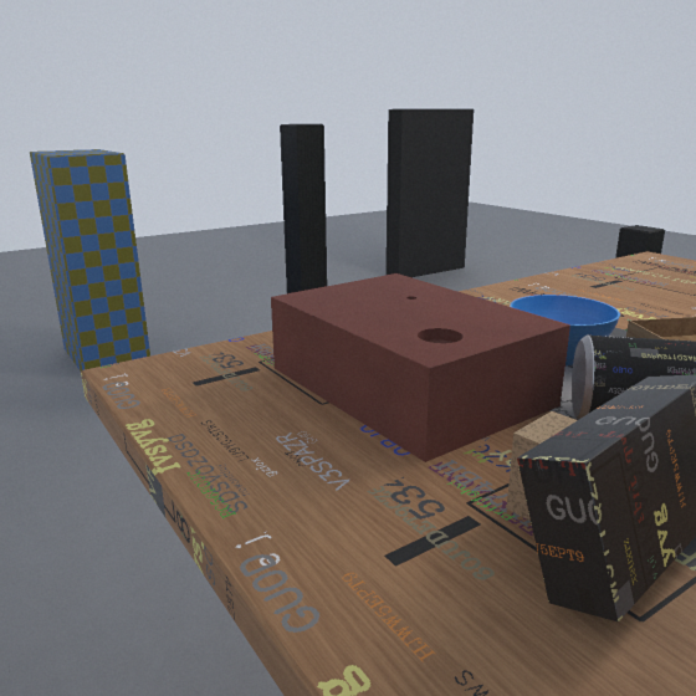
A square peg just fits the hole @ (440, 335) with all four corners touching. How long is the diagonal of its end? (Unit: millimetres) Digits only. 33
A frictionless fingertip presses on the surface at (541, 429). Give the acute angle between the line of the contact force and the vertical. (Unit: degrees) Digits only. 0
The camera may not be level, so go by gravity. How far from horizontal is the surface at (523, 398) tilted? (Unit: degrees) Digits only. 90
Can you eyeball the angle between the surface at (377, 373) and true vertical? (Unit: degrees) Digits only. 0
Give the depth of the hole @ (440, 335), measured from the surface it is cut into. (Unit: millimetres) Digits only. 9
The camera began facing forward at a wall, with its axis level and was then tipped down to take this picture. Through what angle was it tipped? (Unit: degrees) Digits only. 21
